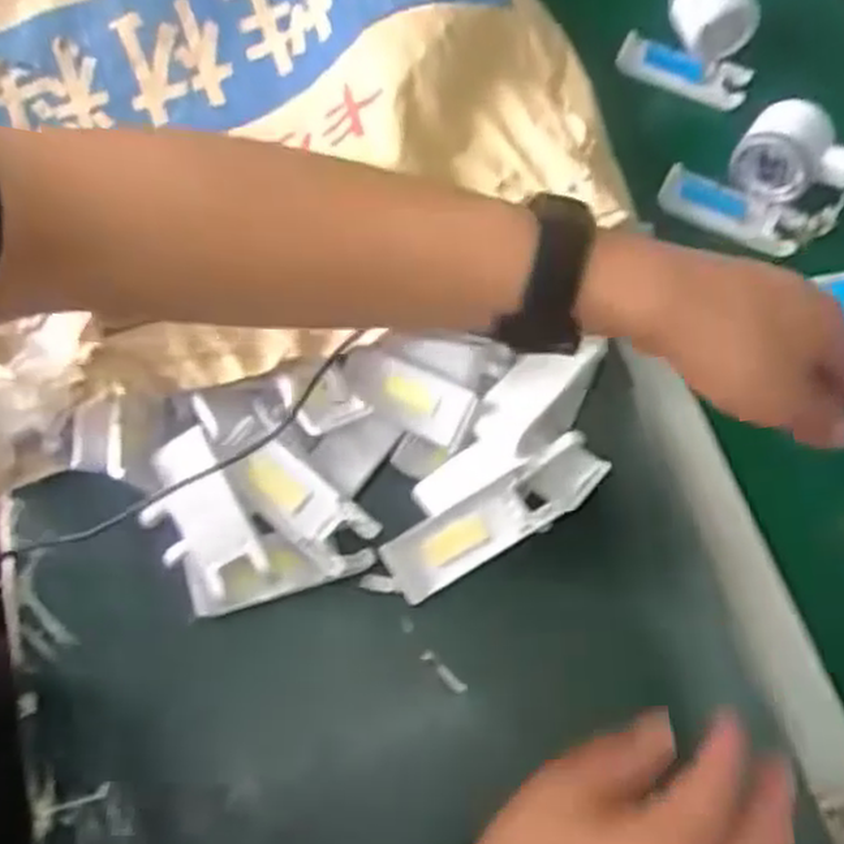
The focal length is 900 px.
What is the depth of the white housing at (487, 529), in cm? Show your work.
Opposite edges: (377, 590), (598, 457)
Real size ≈ 15.5 cm
Size in pixels = √((598 - 377)² + (590 - 457)²) = 258 px
Distance from the camera = focal length × real size / size in pixels = 900 × 15.5 / 258 = 54.1 cm
